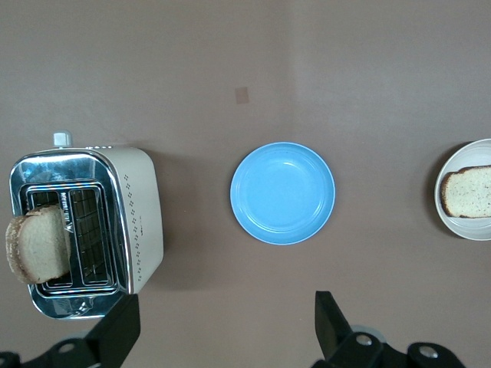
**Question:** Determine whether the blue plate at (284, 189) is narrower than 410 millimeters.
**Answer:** Yes.

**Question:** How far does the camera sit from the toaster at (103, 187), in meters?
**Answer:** 0.403 meters.

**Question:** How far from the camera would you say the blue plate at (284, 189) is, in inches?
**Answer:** 22.8 inches.

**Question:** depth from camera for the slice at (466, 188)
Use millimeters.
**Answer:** 566 millimeters.

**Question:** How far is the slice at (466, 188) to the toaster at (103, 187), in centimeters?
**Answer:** 63.8 centimeters.

